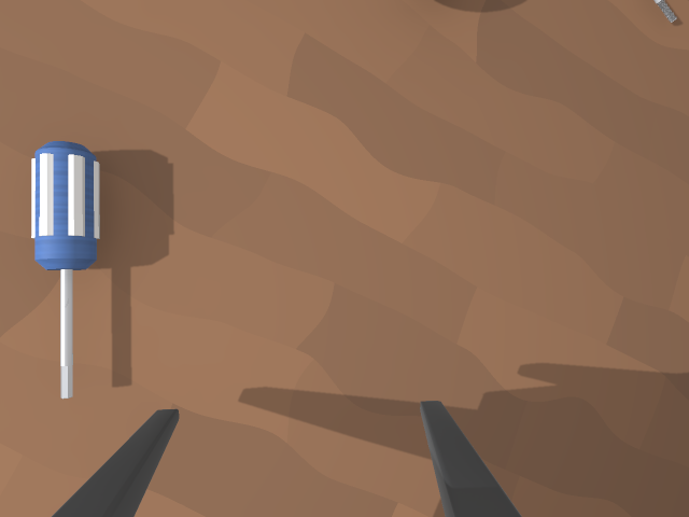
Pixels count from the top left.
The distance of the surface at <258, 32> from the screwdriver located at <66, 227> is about 10 cm.
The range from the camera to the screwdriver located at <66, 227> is 14 cm.
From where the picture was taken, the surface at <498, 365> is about 19 cm away.
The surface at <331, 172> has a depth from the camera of 18 cm.
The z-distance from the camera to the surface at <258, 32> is 18 cm.
